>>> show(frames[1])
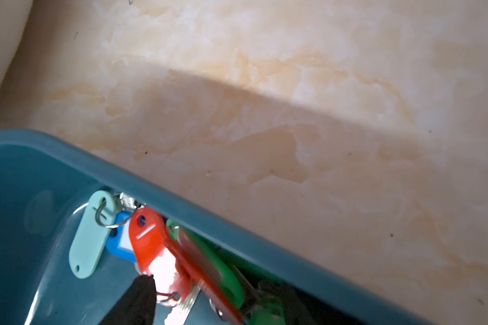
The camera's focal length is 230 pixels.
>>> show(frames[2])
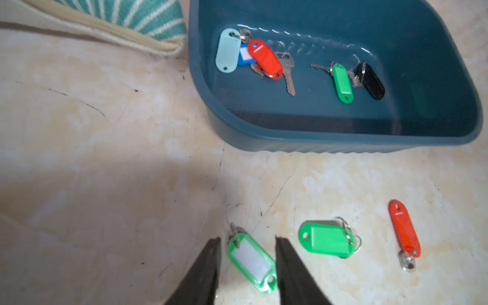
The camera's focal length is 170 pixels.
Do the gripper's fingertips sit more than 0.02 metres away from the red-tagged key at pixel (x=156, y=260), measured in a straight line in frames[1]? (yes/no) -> Yes
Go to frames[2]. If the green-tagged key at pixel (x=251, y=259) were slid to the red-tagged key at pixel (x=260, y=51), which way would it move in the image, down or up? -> Up
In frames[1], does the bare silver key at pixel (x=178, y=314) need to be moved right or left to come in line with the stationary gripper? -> Right
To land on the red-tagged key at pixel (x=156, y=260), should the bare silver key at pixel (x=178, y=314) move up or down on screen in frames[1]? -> Up
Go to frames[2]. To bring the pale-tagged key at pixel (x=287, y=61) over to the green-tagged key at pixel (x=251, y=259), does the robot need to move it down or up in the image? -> Down
